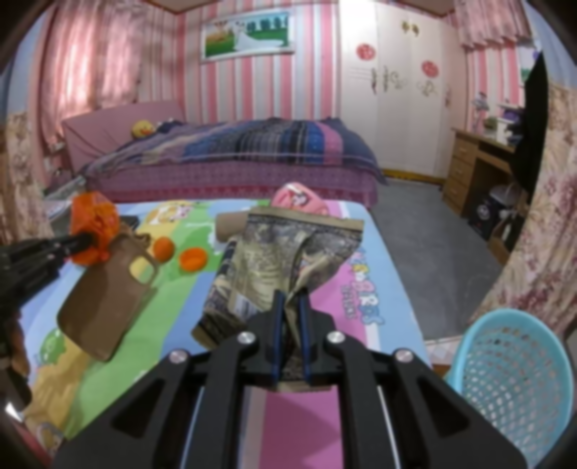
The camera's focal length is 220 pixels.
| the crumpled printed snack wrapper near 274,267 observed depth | 13 cm. |
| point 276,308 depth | 10 cm. |
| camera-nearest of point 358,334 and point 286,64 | Point 358,334. |
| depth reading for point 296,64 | 222 cm. |
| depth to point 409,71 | 161 cm. |
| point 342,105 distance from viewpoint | 196 cm. |
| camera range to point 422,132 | 195 cm. |
